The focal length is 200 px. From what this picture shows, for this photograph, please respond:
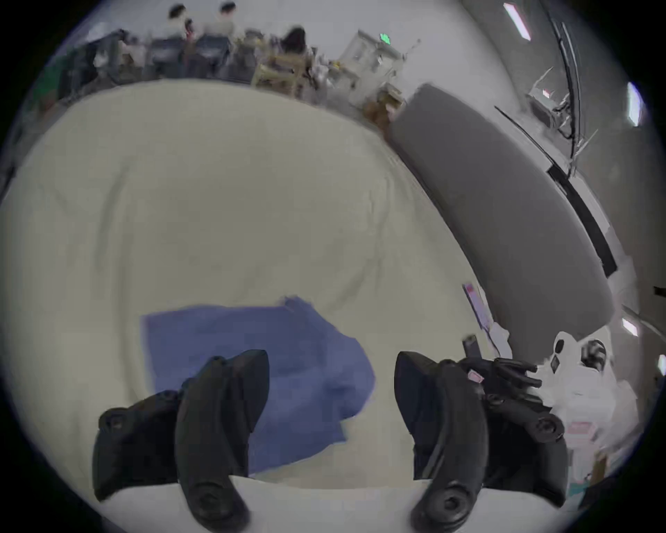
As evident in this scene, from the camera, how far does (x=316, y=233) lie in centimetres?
36.4

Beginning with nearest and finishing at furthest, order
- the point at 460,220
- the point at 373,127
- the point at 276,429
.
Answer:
the point at 276,429, the point at 460,220, the point at 373,127

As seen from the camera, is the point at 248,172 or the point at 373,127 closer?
the point at 248,172

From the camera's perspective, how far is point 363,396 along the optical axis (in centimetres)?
23.5

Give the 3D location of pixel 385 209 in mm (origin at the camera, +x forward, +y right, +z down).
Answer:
(544, 153, -169)

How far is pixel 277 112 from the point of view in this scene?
1.951ft

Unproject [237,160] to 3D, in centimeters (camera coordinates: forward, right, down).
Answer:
(36.1, -21.2, -23.6)

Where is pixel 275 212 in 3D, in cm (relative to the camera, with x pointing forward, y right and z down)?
(34.0, -10.5, -9.9)

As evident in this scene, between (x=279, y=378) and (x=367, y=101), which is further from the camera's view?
(x=367, y=101)

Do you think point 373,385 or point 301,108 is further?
point 301,108

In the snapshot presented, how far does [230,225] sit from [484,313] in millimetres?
797

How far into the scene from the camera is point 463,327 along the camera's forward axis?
45.8 centimetres

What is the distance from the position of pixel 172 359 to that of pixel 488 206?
99.2 cm

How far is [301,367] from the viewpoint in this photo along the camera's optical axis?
22.1cm

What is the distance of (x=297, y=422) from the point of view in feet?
0.59

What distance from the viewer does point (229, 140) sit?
0.38 metres

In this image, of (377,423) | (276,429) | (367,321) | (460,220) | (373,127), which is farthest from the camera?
(373,127)

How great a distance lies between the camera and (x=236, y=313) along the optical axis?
223mm

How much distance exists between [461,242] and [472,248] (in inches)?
2.30

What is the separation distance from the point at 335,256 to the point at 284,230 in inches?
4.04

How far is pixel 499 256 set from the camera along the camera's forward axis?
590 mm

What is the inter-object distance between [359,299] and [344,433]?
21.3cm

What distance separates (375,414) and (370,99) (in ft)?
21.48
